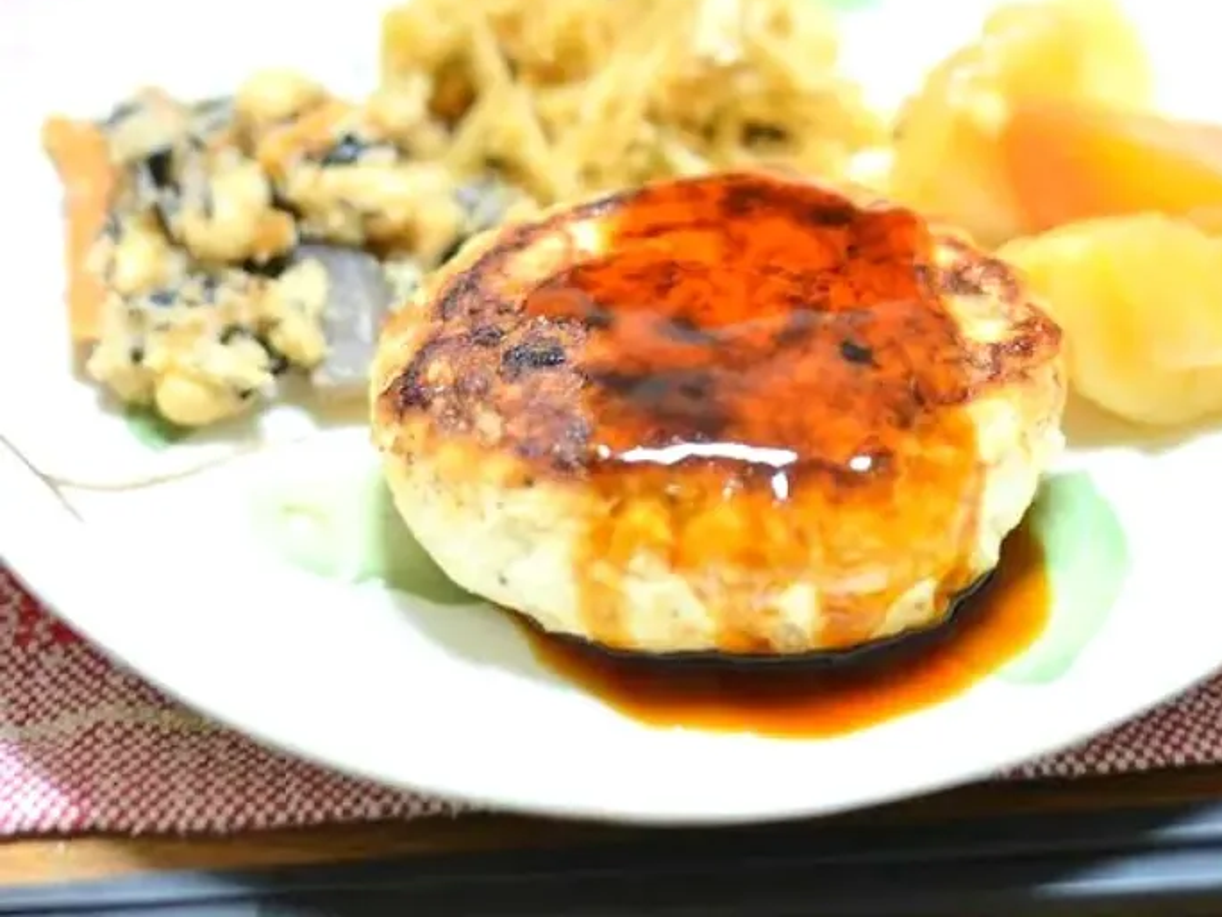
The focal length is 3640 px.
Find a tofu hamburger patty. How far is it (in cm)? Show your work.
Pixel: (720, 415)
Endpoints: (372, 420), (1058, 415)
Apparent span = √((1058 − 372)² + (420 − 415)²) = 686 px
True span ≈ 9.8 cm
Depth = focal length × true span ÷ apparent span = 3640 × 9.8 ÷ 686 = 52.0 cm
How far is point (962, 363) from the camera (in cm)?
52.9
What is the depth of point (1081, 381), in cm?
56.1
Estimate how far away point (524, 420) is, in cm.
51.8
